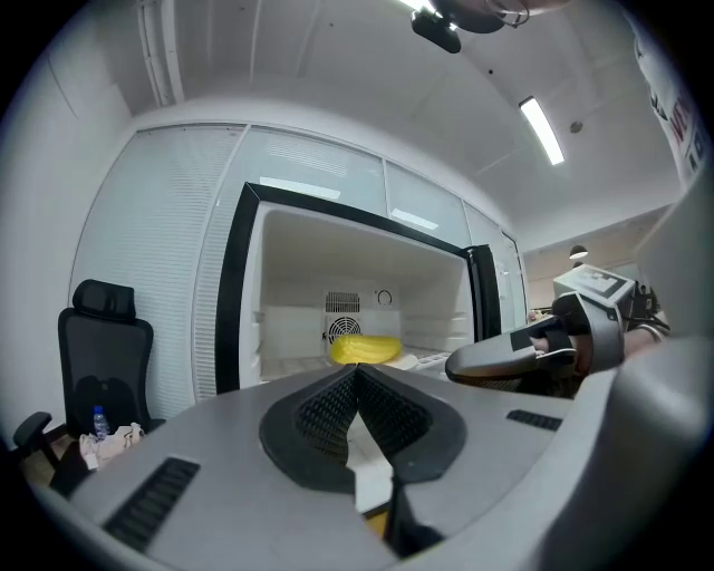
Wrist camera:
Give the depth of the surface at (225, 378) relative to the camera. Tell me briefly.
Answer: 104 mm, roughly.
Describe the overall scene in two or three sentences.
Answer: A gripper with black fingers points towards an open appliance with a white interior and a dark frame, in a room with white walls and glass partitions. A black office chair holding a bottle and some cloth stands to the left, and another gripper-like device is visible on the right. Ceiling lights shine overhead.
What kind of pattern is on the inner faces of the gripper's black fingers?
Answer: A textured mesh or grid pattern
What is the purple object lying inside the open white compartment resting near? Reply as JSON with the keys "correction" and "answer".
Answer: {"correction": "The object inside the compartment is yellow, not purple.", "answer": "It is near the round vent at the back."}
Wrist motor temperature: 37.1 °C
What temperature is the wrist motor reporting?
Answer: The wrist motor is reporting 37.1 °C.
